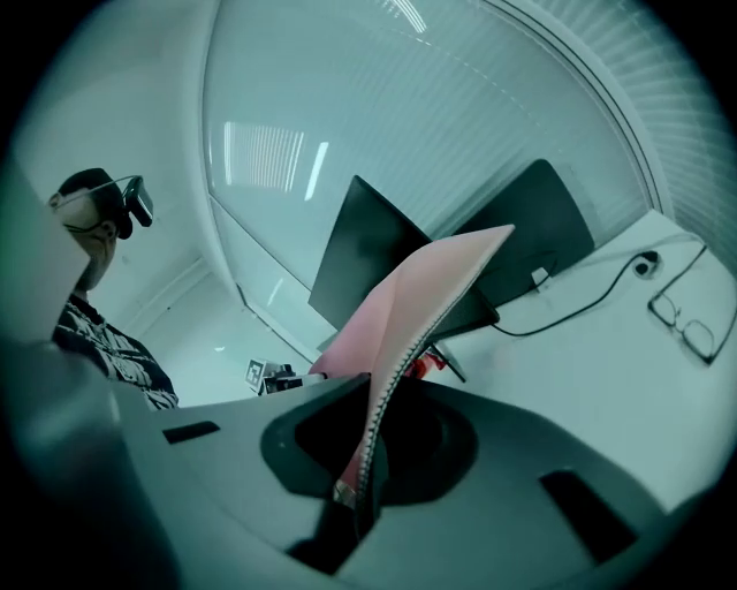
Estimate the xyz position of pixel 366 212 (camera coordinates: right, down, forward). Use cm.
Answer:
(-0.9, -14.3, 29.7)

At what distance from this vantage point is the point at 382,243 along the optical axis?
0.325 m

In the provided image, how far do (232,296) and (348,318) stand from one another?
2729mm

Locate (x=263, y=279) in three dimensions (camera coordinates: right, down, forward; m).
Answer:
(-0.903, -0.104, 1.305)

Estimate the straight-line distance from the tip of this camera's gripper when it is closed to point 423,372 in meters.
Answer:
0.494

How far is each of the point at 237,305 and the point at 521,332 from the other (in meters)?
3.160

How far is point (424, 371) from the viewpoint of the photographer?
51.9cm

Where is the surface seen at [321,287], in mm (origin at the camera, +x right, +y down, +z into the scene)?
(-171, -15, 578)

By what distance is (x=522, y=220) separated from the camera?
277mm

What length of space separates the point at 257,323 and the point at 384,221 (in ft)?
9.223

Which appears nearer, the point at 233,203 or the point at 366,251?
the point at 366,251

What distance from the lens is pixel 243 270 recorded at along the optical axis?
1447 mm

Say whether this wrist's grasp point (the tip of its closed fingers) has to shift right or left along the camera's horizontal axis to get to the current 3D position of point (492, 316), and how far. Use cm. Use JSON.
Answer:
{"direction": "right", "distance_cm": 23.0}

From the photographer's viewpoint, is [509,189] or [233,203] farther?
[233,203]

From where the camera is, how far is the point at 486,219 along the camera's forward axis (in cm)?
31.6

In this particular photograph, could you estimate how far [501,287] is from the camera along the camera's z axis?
0.395m

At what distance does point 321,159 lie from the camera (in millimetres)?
434

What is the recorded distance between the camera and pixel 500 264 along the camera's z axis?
360mm

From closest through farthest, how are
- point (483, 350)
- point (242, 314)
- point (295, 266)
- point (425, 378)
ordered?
point (483, 350)
point (425, 378)
point (295, 266)
point (242, 314)

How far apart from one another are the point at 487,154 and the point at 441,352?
537 mm

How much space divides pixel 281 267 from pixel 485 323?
41.59 inches

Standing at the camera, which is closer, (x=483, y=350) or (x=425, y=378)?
(x=483, y=350)

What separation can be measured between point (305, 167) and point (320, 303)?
0.494 m

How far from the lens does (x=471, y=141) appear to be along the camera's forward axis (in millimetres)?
258

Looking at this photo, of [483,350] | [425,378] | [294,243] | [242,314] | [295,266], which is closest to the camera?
[483,350]

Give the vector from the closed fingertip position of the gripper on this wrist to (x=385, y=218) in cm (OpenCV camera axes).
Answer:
(3.0, -18.0, 17.9)

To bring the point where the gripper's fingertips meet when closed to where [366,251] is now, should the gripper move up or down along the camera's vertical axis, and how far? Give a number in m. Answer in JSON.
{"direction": "up", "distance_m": 0.138}
